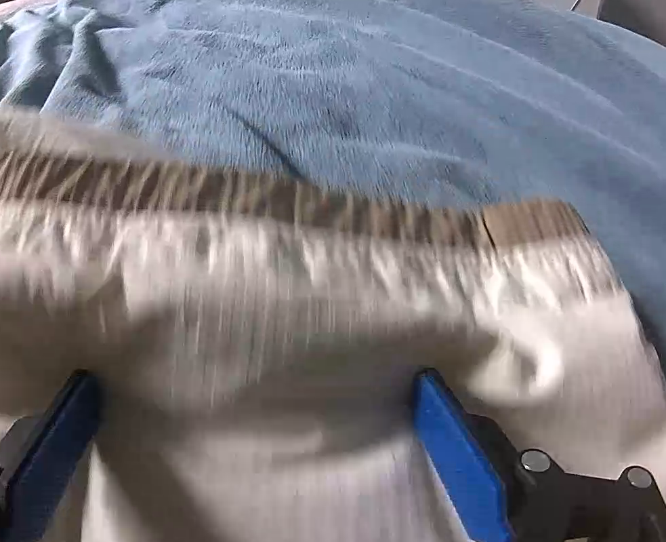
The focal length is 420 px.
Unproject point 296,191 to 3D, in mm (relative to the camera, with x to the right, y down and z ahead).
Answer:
(-13, -28, 146)

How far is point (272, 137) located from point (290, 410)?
19.2 cm

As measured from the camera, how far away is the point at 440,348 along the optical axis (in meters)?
0.124

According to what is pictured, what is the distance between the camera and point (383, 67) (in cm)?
28.6

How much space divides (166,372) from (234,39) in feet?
1.026

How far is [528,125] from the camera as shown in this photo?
25.7 cm

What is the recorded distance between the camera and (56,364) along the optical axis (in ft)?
0.321

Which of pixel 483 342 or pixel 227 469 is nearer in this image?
pixel 227 469

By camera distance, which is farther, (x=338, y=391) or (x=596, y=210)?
(x=596, y=210)

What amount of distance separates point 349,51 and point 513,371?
0.884 feet

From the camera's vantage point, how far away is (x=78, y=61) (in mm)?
309

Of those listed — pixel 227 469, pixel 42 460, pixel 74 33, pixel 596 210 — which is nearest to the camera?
pixel 42 460

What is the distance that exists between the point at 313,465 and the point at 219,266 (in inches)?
2.45

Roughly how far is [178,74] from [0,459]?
1.035 ft

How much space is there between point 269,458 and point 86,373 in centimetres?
5.6

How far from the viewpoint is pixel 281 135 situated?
0.255m

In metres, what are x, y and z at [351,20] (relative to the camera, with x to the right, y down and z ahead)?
(0.024, -0.214, 0.312)

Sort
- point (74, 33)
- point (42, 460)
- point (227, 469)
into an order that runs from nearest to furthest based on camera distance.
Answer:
1. point (42, 460)
2. point (227, 469)
3. point (74, 33)

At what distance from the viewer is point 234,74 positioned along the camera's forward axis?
0.290 m

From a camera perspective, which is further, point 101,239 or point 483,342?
point 483,342

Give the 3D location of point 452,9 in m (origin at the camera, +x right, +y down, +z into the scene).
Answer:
(0.120, -0.234, 0.315)

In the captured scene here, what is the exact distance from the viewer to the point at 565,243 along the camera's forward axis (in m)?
0.159

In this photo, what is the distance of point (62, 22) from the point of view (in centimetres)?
36.1
